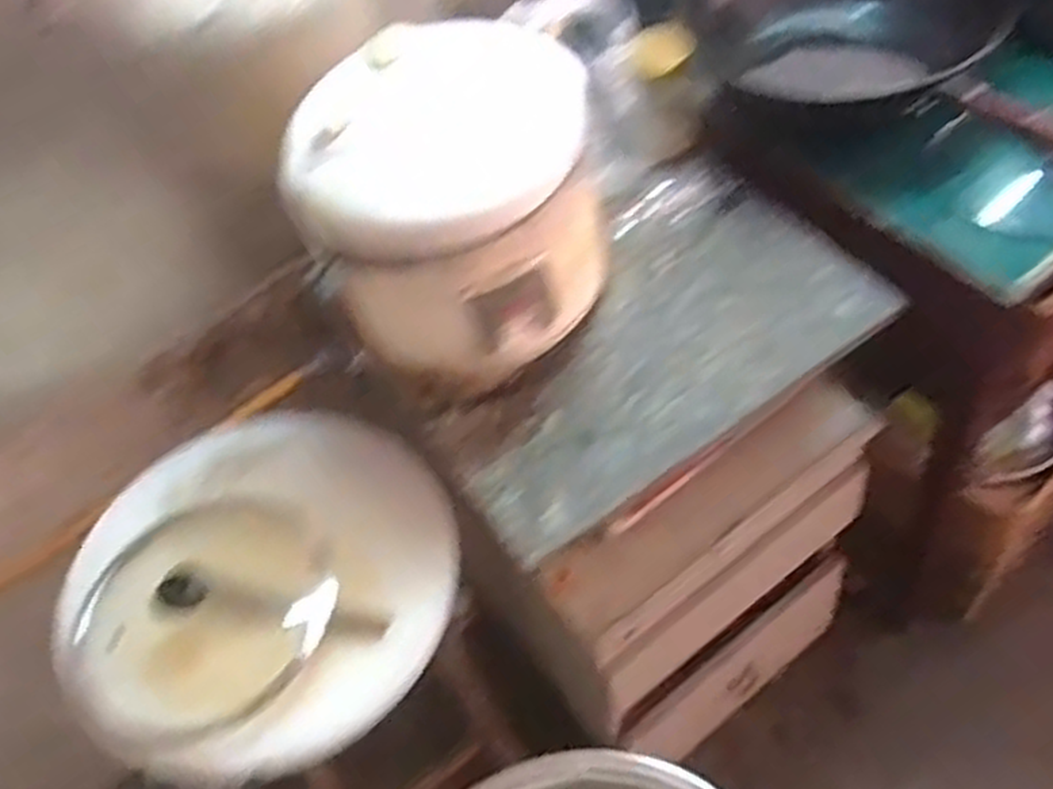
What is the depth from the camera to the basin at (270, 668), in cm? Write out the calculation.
Opposite edges: (56, 603), (455, 603)
Actual size across the line of sight ≈ 37.5 cm
Size in pixels = 455 - 56 = 399 px
Focal length ≈ 950 px
Distance = focal length · actual size / size in pixels = 950 · 37.5 / 399 = 89.3 cm
